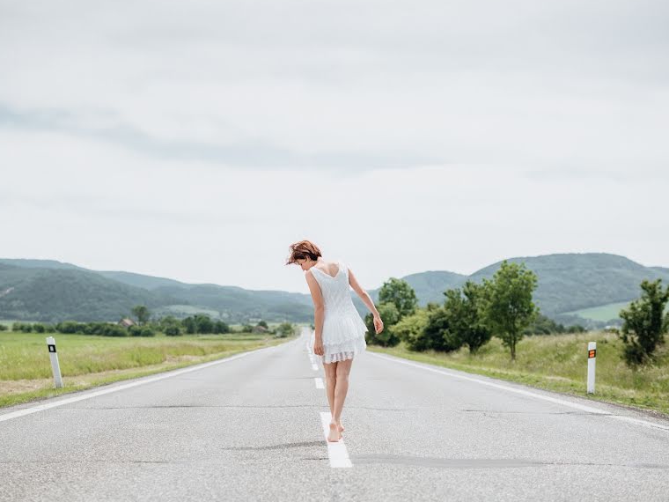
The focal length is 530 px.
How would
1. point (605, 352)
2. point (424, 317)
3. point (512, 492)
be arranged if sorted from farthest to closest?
point (424, 317) > point (605, 352) > point (512, 492)

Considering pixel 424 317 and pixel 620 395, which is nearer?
pixel 620 395

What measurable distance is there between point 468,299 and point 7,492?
36.6 meters

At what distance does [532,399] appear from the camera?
9.60 metres

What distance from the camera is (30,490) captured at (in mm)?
3589

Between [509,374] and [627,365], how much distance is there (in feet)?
19.9

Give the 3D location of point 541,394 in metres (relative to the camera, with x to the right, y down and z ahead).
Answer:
(4.03, 2.80, 10.44)

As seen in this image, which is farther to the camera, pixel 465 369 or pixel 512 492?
pixel 465 369

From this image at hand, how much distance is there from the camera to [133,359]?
21.1 metres

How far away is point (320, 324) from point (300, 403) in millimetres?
3556

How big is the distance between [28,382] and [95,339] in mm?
62574

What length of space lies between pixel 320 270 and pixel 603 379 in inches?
586

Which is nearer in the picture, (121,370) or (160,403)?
(160,403)

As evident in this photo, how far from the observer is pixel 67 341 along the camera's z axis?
62.4 metres

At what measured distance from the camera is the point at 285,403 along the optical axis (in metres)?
8.37

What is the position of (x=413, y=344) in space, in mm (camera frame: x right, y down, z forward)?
(7043, 8424, 47746)

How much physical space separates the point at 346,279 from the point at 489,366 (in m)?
23.6

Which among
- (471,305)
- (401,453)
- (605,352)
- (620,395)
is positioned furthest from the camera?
(471,305)

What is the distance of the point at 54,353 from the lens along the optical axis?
11.6 meters

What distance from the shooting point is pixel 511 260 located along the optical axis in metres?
32.5

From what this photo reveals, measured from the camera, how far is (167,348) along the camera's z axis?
2953cm

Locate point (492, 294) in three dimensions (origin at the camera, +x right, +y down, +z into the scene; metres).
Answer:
(8.73, 2.43, 29.61)

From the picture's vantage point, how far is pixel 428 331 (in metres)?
44.9
